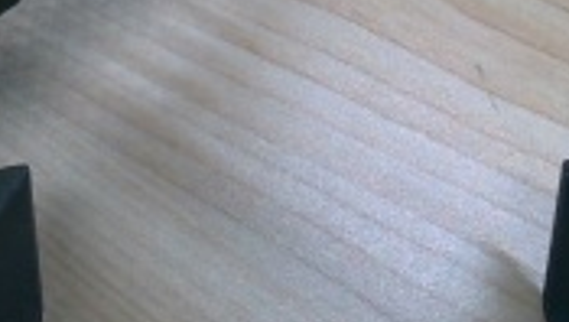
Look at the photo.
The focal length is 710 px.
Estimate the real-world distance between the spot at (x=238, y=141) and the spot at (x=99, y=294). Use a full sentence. The 3D distance between the spot at (x=238, y=141) and the spot at (x=99, y=294) comes to 4.4 centimeters.
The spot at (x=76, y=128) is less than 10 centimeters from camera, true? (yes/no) No.
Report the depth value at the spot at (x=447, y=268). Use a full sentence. The distance between the lens and the spot at (x=447, y=268) is 14.2 centimeters.
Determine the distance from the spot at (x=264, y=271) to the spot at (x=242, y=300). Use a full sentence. As the crow flies, the spot at (x=264, y=271) to the spot at (x=242, y=300) is 0.7 centimeters.
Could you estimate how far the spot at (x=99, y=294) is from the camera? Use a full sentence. The distance from the camera to the spot at (x=99, y=294) is 13.8 centimeters.
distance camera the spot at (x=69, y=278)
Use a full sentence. Relative to the camera, the spot at (x=69, y=278) sits at a depth of 14.0 centimeters.
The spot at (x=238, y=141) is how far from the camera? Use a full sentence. Seen from the camera, the spot at (x=238, y=141) lies at a depth of 15.5 centimeters.
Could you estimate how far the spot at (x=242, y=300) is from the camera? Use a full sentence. Looking through the camera, the spot at (x=242, y=300) is about 13.8 centimeters away.
